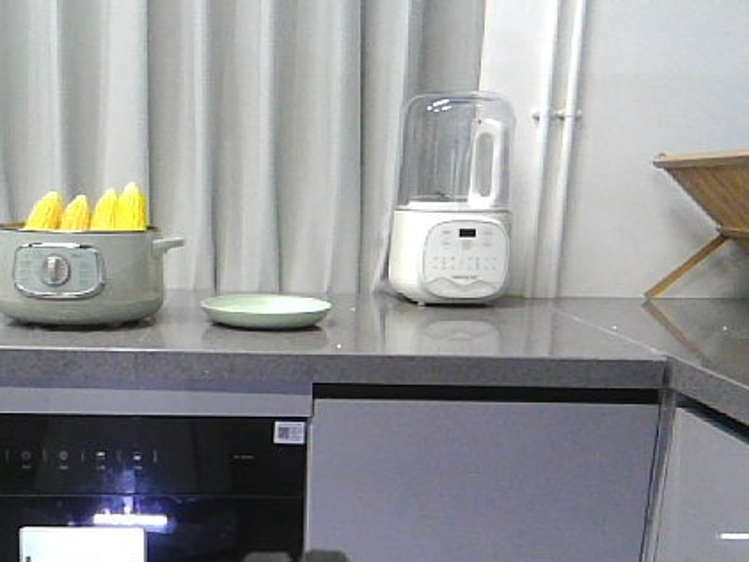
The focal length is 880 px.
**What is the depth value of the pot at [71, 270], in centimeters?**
118.3 cm from the camera.

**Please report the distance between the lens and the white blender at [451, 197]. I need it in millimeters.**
Approximately 1611 mm.

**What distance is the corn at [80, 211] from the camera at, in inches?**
53.7 in from the camera.

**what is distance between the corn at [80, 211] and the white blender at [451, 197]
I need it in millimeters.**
Roughly 667 mm.

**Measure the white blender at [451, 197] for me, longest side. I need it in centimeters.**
Best guess, 36.9 cm.

